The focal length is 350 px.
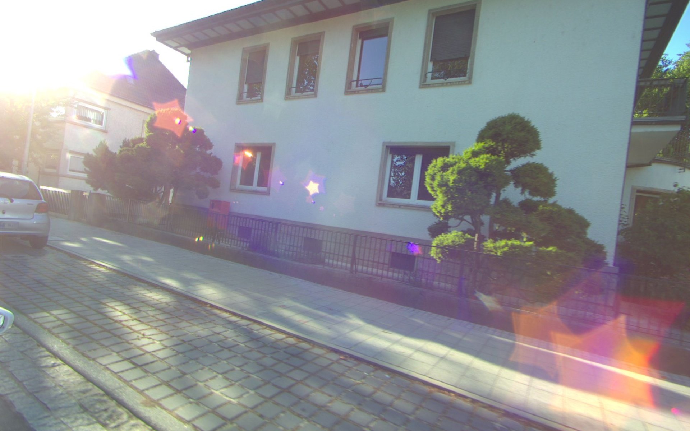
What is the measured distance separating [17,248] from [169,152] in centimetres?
460

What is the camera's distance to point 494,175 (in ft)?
19.3

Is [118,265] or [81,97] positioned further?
[81,97]

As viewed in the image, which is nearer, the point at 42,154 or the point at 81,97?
the point at 42,154

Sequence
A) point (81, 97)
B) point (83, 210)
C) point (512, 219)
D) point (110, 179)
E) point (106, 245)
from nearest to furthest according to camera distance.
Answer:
1. point (512, 219)
2. point (106, 245)
3. point (110, 179)
4. point (83, 210)
5. point (81, 97)

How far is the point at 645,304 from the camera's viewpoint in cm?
957

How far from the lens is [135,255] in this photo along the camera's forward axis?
798 cm

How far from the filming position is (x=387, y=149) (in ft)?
32.8

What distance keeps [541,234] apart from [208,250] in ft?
24.7

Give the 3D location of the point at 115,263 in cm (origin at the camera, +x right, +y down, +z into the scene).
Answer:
(-453, 73, 695)

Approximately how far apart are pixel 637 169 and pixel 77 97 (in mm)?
27917

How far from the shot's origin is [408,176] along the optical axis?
50.2ft

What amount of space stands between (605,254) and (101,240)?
11.6 metres

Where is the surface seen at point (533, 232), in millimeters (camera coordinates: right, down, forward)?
(2962, 109, 5633)

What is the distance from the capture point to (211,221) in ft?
41.9

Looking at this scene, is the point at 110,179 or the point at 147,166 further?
the point at 110,179

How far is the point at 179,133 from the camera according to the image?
1163 centimetres

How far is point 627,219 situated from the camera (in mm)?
11404

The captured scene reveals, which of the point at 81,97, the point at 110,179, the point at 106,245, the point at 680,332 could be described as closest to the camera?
the point at 680,332

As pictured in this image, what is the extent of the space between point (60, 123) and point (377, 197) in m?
21.9

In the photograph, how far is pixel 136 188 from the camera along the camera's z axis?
1095 centimetres

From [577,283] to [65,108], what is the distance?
26.5 meters

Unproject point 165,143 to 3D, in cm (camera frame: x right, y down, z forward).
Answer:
(-569, -246, 1112)
